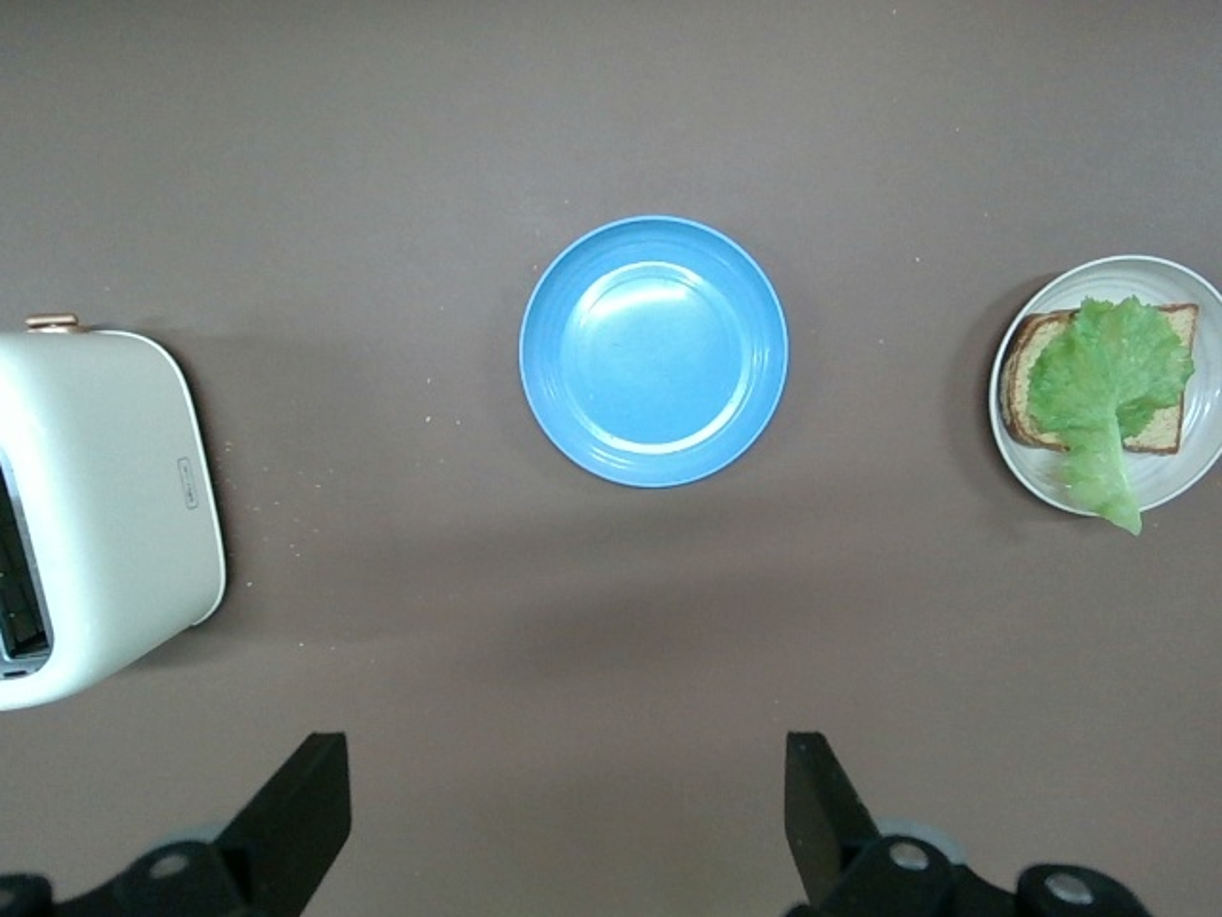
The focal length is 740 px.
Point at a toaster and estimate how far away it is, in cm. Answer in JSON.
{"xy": [111, 553], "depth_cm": 44.8}
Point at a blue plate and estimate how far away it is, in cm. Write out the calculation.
Pixel: (655, 342)
Opposite edges: (653, 216), (653, 486)
Span in pixels = 486 - 216 = 270 px
Real span ~ 19.9 cm
Distance from the camera = focal length * real span / span in pixels = 740 * 19.9 / 270 = 54.5 cm
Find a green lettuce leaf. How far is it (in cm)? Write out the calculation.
Pixel: (1117, 367)
Opposite edges: (1070, 494), (1135, 298)
Span in pixels = sqrt((1135 - 1070)**2 + (494 - 298)**2) = 206 px
Real span ~ 14.8 cm
Distance from the camera = focal length * real span / span in pixels = 740 * 14.8 / 206 = 53.2 cm
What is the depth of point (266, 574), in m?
0.590
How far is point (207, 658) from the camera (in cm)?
60.0
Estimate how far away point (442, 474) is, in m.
0.581
